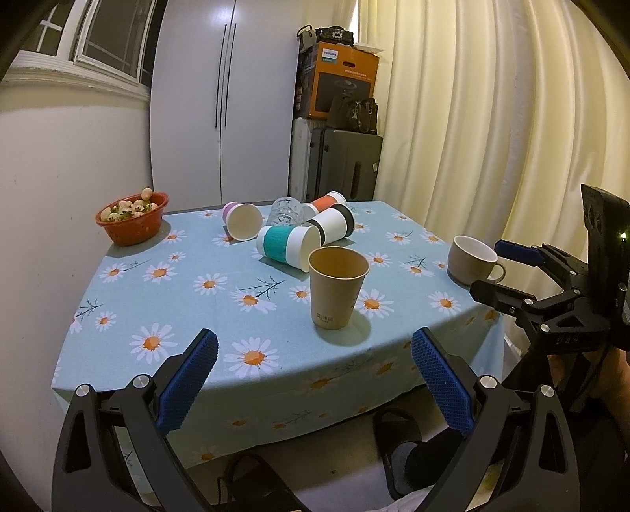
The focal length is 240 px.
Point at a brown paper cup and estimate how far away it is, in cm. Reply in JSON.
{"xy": [338, 286], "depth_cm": 25.3}
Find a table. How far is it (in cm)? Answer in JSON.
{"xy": [165, 315], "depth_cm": 28.0}
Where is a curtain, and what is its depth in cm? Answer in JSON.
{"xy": [492, 118], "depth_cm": 63.9}
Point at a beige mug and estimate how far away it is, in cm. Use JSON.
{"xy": [471, 258], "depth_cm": 37.1}
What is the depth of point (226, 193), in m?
1.634
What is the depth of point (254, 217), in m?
0.466
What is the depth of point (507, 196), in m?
0.689
